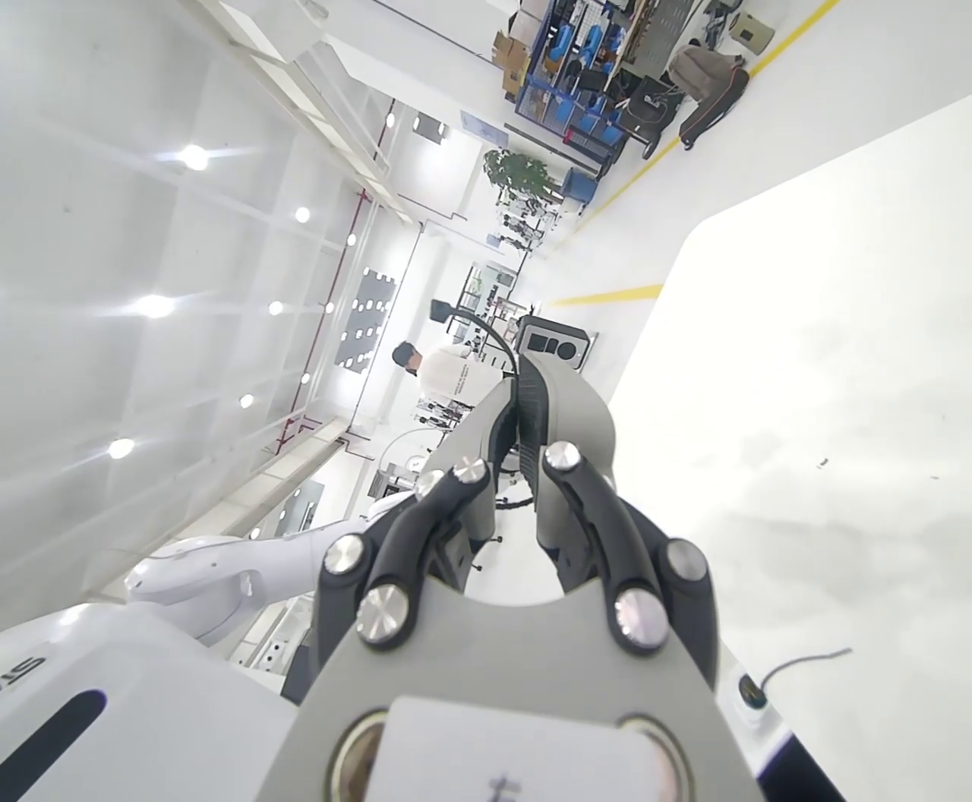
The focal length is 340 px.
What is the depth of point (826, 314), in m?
0.379
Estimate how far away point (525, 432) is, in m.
0.116
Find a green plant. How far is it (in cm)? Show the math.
Position in the image: (514, 171)
Edges: (484, 163), (551, 180)
Size in pixels = sqrt((551 - 484)^2 + (180 - 163)^2) = 69 px
Actual size ≈ 110.4 cm
Distance from the camera = focal length * actual size / size in pixels = 340 * 110.4 / 69 = 544.0 cm
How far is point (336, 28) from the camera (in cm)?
394.0
